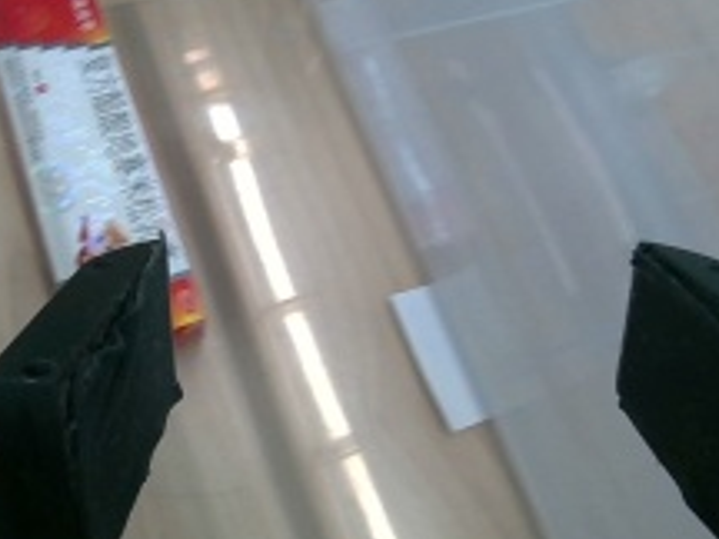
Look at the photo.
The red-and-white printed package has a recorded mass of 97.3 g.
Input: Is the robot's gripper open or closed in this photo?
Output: Open
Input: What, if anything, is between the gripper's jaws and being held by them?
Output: The gripper isn't holding anything.
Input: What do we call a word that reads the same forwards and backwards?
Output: It is called a palindrome.
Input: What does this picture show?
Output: A blurry close-up of a light wood-look surface with a red-and-white printed package on the left, a clear plastic container and a small white rectangle on the right, and two dark gripper jaws at the edges.
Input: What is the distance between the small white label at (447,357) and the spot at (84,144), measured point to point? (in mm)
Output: 145
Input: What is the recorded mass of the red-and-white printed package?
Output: Its recorded mass is 97.3 g.
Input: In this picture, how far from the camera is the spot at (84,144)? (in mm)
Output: 234
